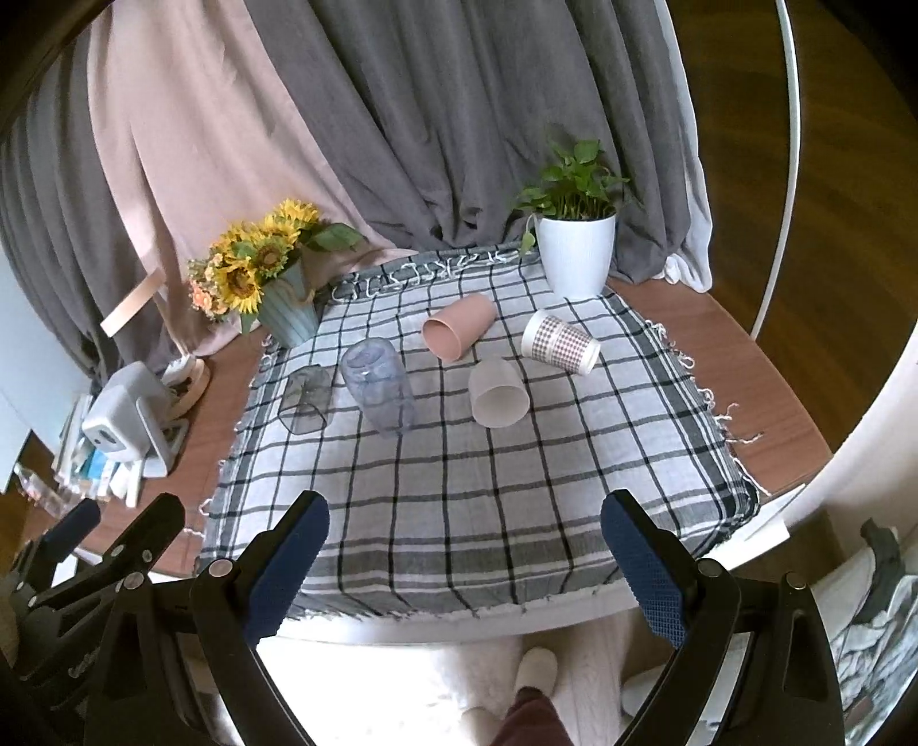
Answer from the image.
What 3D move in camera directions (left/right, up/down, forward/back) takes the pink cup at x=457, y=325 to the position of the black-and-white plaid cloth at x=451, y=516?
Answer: left by 0.4 cm, down by 22.7 cm, back by 12.8 cm
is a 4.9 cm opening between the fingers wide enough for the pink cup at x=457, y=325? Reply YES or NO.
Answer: NO
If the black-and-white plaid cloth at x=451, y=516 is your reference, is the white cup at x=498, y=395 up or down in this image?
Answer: up
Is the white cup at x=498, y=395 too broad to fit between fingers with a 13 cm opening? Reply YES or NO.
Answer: NO
